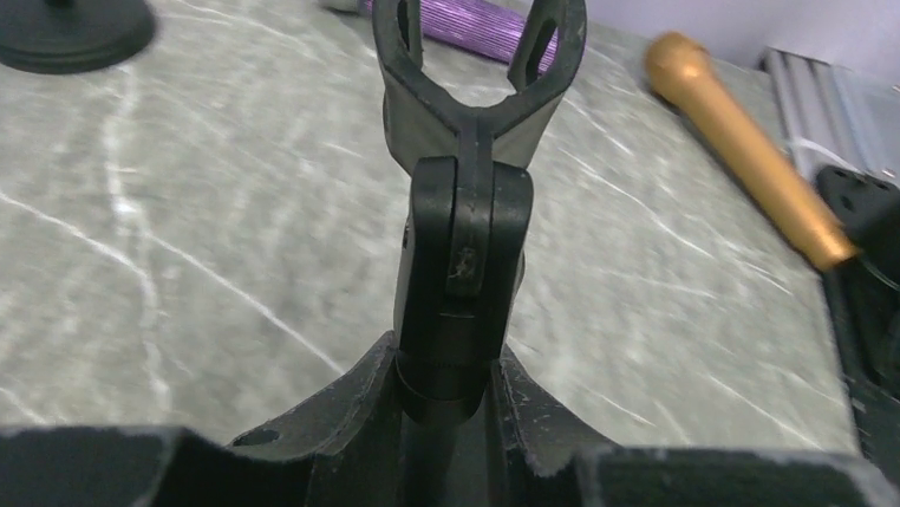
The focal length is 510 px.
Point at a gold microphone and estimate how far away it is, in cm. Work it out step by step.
Position in the image: (689, 85)
Opposite edges: (654, 41), (847, 259)
Span in pixels = sqrt((847 - 654)**2 + (259 - 41)**2) = 291 px
Physical span ~ 22.8 cm
Distance from the camera = focal length * physical span / span in pixels = 510 * 22.8 / 291 = 40.0 cm
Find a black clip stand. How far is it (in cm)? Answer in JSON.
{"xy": [45, 36], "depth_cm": 33.7}
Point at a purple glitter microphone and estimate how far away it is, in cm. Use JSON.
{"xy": [473, 24], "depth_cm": 41.4}
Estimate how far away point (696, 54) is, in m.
0.411
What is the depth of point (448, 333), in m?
0.091
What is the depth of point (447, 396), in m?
0.115
